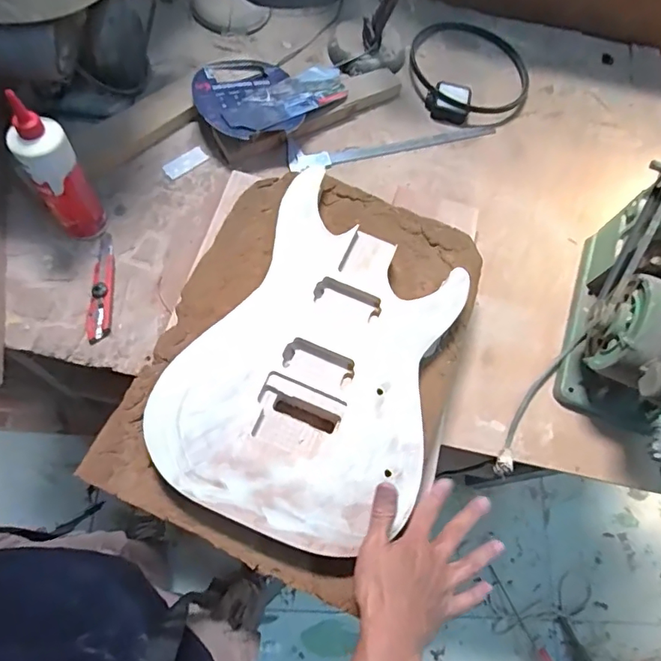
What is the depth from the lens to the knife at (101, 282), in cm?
73.1
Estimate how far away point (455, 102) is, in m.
0.92
